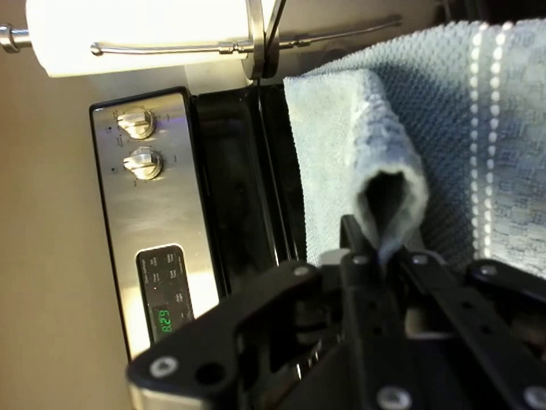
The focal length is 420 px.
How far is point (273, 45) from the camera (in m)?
0.549
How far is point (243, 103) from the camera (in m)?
0.735
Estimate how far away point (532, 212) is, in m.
0.153
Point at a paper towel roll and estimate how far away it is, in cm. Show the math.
Pixel: (70, 23)
Endpoints: (30, 38), (247, 38)
Apparent size = 247 - 30 = 217 px
Actual size ≈ 27.8 cm
Distance = focal length · actual size / apparent size = 420 · 27.8 / 217 = 53.8 cm
